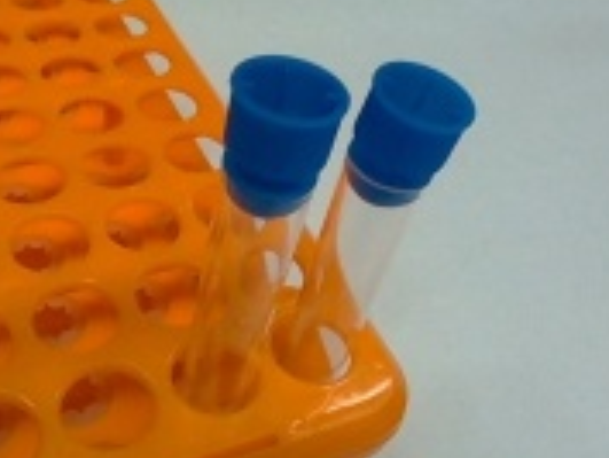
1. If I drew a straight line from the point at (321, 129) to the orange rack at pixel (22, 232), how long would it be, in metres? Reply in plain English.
The straight-line distance between the point at (321, 129) and the orange rack at pixel (22, 232) is 0.099 m.
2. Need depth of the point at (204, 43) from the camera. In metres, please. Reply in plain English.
Measured from the camera, the point at (204, 43) is 0.331 m away.
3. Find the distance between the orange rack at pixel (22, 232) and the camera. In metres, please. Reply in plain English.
From where the picture was taken, the orange rack at pixel (22, 232) is about 0.169 m away.
